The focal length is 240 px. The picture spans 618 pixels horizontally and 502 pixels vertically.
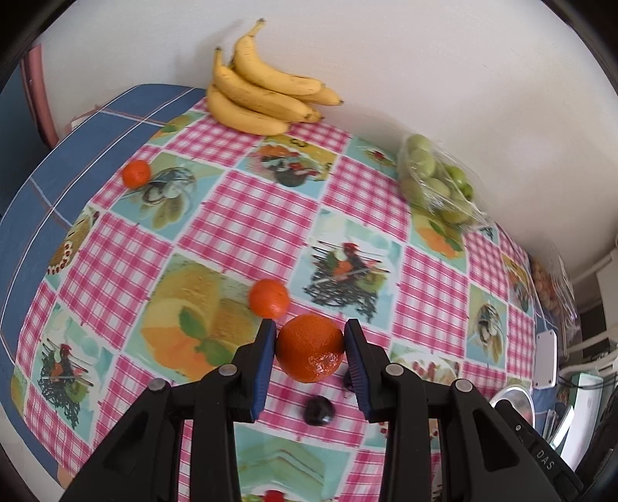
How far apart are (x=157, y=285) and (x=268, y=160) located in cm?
21.3

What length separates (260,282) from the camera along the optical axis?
200mm

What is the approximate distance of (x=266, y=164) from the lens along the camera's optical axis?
0.294 m

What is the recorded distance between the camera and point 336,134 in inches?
14.58

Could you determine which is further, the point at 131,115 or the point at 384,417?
the point at 131,115

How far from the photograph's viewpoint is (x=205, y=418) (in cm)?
5.0

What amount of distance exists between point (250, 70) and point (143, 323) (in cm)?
36.0

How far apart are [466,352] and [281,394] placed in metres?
0.241

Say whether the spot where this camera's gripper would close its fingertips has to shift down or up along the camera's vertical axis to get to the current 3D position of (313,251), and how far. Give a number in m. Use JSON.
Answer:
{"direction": "up", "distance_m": 0.050}

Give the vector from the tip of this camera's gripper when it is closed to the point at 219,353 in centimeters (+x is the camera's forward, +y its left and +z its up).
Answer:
(6.0, 7.9, -4.3)

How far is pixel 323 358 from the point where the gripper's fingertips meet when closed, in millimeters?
28

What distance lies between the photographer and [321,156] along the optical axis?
1.091 ft

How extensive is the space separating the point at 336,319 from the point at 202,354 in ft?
0.432

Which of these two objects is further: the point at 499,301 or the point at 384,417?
the point at 499,301

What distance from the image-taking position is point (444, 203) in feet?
0.975

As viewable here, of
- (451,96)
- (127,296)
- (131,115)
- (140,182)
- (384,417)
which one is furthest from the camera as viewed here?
(131,115)

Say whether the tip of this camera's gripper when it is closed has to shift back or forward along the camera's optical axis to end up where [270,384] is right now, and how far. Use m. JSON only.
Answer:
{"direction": "forward", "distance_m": 0.059}

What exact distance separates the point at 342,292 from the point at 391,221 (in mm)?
128

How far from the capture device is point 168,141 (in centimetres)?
27.8

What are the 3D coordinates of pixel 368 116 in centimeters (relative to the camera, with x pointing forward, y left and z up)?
(34.9, -10.6, 26.4)

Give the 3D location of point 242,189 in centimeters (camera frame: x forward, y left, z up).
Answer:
(26.9, 7.9, 9.2)

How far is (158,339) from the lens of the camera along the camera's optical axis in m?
0.179

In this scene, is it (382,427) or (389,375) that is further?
(382,427)

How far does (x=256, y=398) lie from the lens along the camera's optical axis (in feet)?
0.214

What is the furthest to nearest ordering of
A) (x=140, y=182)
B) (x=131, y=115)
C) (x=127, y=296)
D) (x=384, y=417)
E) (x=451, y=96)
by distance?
(x=131, y=115), (x=451, y=96), (x=140, y=182), (x=127, y=296), (x=384, y=417)

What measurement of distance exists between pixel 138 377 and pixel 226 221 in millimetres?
188

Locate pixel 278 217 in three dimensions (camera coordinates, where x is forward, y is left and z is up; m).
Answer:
(0.264, 0.034, 0.054)
